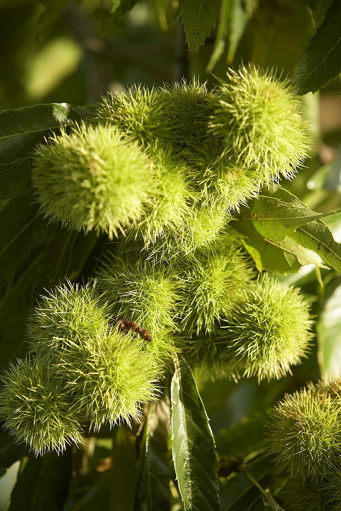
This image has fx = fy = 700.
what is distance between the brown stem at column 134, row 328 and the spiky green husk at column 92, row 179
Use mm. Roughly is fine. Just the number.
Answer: 92
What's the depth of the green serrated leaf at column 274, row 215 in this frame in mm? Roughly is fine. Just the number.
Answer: 409
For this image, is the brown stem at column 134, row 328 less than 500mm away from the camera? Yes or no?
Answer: yes
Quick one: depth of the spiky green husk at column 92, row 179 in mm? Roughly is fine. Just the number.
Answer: 341
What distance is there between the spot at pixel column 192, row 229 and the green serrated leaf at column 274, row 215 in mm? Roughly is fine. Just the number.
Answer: 54
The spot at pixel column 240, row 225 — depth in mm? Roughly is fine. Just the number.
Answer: 429
